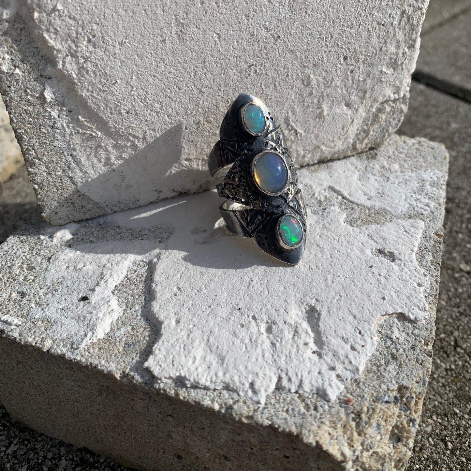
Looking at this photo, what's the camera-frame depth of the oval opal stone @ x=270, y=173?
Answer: 18.6 cm.
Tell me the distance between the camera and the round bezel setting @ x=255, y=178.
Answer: 18.5 cm.
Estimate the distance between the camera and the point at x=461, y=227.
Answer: 26.5 cm.
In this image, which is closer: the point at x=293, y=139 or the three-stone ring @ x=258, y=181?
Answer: The three-stone ring @ x=258, y=181.
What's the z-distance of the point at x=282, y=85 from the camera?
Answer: 20.3 cm.
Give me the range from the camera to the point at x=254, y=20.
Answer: 19.0 cm.
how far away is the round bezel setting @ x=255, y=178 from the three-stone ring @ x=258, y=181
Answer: 0.1 cm.
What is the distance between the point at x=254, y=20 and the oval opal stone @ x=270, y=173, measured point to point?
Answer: 4.0 cm.
